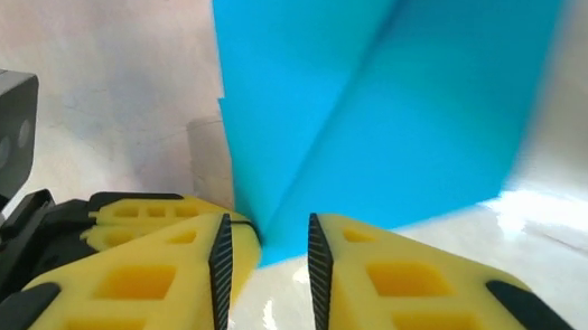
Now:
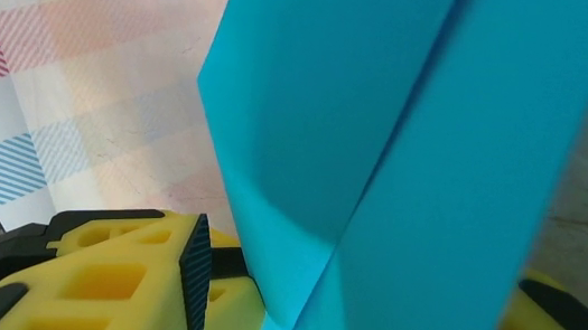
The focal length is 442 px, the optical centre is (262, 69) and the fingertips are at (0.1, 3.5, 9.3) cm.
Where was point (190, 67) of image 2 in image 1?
[173, 12]
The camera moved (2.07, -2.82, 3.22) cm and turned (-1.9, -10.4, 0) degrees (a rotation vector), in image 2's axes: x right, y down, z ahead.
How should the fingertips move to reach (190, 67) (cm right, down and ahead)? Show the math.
In image 1: (173, 12)
Lens distortion: small
Corrected for the turn = (173, 12) rotated by (1.9, 10.4, 0) degrees = (254, -2)
Parallax in y = -2 - 67 = -69 px
Pixels from centre = -2 - 69 = -71 px
Depth = (focal length · move down - pixels from centre · move ahead) / parallax = (442 · (-2.82) - (-71) · 3.22) / (-69) = (-1246.44 - (-228.62)) / (-69) = -1017.82 / (-69) = 14.8 cm
Right of the camera = (x - centre x) · depth / focal length = (190 - 262) · 14.8 / 442 = -2.4 cm
Down from the camera = (y - centre y) · depth / focal length = (67 - 69) · 14.8 / 442 = -0.1 cm
From the fingertips = (right, down, depth) - fingertips = (-2.4, -0.1, 14.8) - (0.1, 3.5, 9.3) = (-2.5, -3.6, 5.5) cm
Would the fingertips close on that exact spot? no
